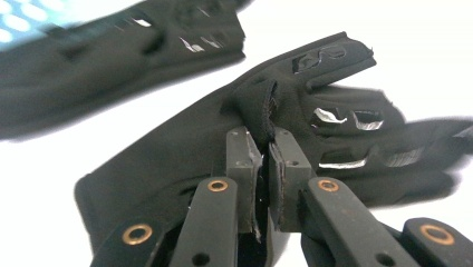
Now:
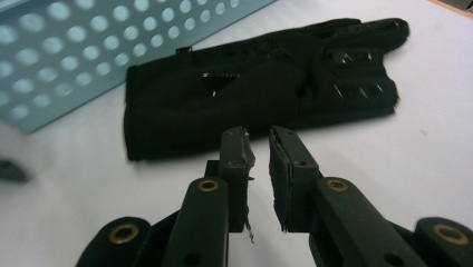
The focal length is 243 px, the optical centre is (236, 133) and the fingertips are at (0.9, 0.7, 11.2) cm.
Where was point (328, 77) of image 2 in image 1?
[177, 32]
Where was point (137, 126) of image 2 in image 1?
out of view
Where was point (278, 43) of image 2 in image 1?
[140, 9]
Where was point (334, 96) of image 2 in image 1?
[181, 49]
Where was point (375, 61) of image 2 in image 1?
[226, 10]
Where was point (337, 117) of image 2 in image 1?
[188, 69]
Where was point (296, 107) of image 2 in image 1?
[143, 65]
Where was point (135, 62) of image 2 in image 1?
[2, 48]
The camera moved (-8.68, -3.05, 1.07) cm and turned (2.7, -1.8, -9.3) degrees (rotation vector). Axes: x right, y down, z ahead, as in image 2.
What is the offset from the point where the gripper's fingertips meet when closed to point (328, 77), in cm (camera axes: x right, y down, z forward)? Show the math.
In image 1: (177, 32)
Lens distortion: small
Without the rotation = (177, 32) rotated by (-2.7, 1.8, 9.3) degrees = (202, 38)
Parallax in x = 202 − 328 = -126 px
Pixels from centre = 202 − 236 = -34 px
Depth = (focal length × move right − pixels from centre × move ahead) / parallax = (243 × (-8.68) − (-34) × 1.07) / (-126) = (-2109.24 − (-36.38)) / (-126) = -2072.86 / (-126) = 16.5 cm
Right of the camera = (x − centre x) × depth / focal length = (328 − 236) × 16.5 / 243 = 6.2 cm
Down from the camera = (y − centre y) × depth / focal length = (77 − 133) × 16.5 / 243 = -3.8 cm
Offset = (right, down, depth) − fingertips = (6.2, -3.8, 16.5) − (0.9, 0.7, 11.2) = (5.3, -4.5, 5.3) cm
Would closing now pinch that exact spot? no
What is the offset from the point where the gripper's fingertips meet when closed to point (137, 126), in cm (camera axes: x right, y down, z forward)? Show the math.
In image 1: out of view, so can't triangulate
Depth by eye ≈ 15.2 cm
Right of the camera = (x − centre x) × depth / focal length = (137 − 236) × 15.2 / 243 = -6.2 cm
Down from the camera = (y − centre y) × depth / focal length = (126 − 133) × 15.2 / 243 = -0.4 cm
Offset = (right, down, depth) − fingertips = (-6.2, -0.4, 15.2) − (0.9, 0.7, 11.2) = (-7.1, -1.1, 4.0) cm
Would closing now pinch that exact spot? no
